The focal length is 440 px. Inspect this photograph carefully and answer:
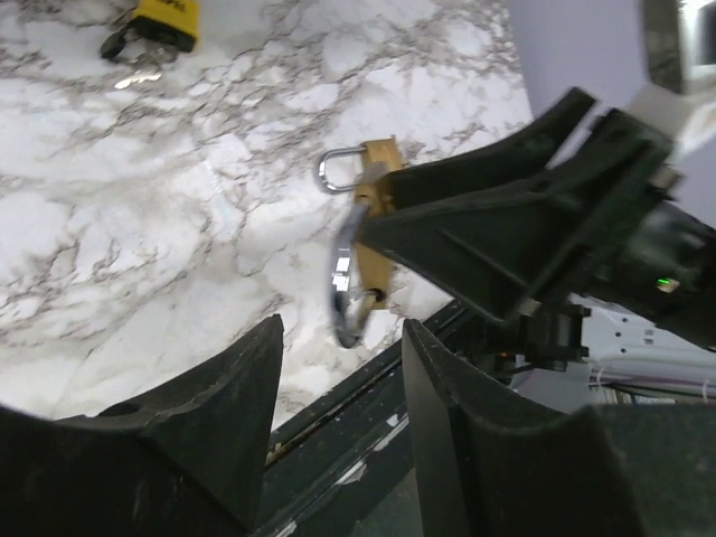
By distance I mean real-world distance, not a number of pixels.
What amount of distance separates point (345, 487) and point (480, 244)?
0.370 metres

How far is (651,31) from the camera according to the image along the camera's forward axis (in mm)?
194

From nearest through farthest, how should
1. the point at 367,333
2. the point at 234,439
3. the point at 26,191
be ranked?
1. the point at 234,439
2. the point at 26,191
3. the point at 367,333

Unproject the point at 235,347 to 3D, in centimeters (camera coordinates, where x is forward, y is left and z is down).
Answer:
(11.3, 3.2, 1.9)

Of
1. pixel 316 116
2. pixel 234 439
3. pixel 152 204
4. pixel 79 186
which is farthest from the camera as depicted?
pixel 316 116

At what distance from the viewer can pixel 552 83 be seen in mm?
732

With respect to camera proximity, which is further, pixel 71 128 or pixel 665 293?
pixel 71 128

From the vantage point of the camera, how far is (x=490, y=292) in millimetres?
213

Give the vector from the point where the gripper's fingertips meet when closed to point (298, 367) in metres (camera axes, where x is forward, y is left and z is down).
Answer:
(0.292, 0.057, 0.076)

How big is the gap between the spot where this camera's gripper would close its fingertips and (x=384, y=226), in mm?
69

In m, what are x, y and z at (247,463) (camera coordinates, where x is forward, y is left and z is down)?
(0.102, 0.026, 0.044)

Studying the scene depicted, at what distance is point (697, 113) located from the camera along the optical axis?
18.1 cm

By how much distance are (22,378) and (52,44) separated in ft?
0.793

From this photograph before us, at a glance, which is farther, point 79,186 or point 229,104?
point 229,104

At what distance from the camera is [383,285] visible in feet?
0.728

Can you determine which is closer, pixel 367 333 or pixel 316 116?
pixel 316 116

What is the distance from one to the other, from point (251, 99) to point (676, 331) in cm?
38.6

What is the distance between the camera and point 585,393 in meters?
0.845

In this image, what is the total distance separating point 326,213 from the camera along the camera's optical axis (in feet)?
1.541

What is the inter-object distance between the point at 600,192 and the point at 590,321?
38.4 cm

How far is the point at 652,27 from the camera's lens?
7.56 inches

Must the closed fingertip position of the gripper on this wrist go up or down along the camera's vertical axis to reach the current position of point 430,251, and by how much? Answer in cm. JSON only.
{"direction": "up", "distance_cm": 2.9}

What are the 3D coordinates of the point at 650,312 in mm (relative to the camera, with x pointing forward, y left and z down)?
(218, -146, 20)

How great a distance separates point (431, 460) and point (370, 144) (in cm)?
44.4

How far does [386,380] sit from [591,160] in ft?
1.274

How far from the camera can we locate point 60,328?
1.036ft

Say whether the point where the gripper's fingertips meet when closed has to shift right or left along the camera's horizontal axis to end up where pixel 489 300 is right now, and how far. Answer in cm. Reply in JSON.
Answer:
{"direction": "right", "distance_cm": 6.9}
